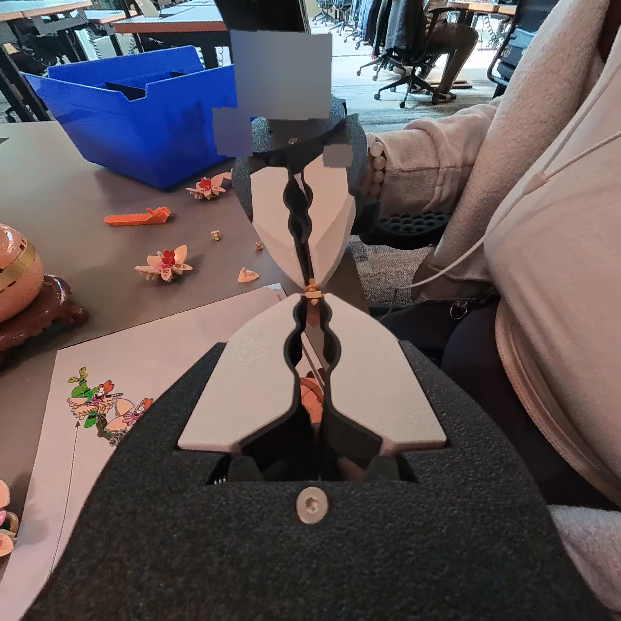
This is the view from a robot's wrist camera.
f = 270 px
**Need the farther of the spot at pixel (48, 318) and the spot at pixel (215, 197) from the camera. Use a full sentence.**
Between the spot at pixel (48, 318) and the spot at pixel (215, 197), the greater distance from the camera belongs to the spot at pixel (215, 197).

**Depth to the spot at pixel (248, 548), please. Use a full sentence.**
The camera sees the spot at pixel (248, 548) at a depth of 4.4 cm.

**I want to know how far the spot at pixel (559, 162) is from the camera. Use a full sentence.**
The spot at pixel (559, 162) lies at roughly 17.5 cm from the camera.

**What's farther from the viewpoint: the spot at pixel (509, 376) or the spot at pixel (167, 565)? Use a full sentence.**
As for the spot at pixel (509, 376) and the spot at pixel (167, 565), the farther away is the spot at pixel (509, 376).

**Please estimate how far the spot at pixel (559, 162) lies from the spot at pixel (248, 548). Use a full sentence.**
Measured in 3D, the distance from the spot at pixel (559, 162) to the spot at pixel (248, 548) is 25.2 cm.

**Next, the distance between the spot at pixel (509, 376) and the spot at pixel (167, 565). Use a full sentence.**
The spot at pixel (509, 376) and the spot at pixel (167, 565) are 24.5 cm apart.

**Range to the spot at pixel (22, 602)? Use a full sentence.**
The spot at pixel (22, 602) lies at roughly 11.8 cm from the camera.

**Find the distance between the spot at pixel (22, 602) and the spot at pixel (215, 197). Use a full sentence.**
The 3D distance between the spot at pixel (22, 602) and the spot at pixel (215, 197) comes to 36.4 cm.

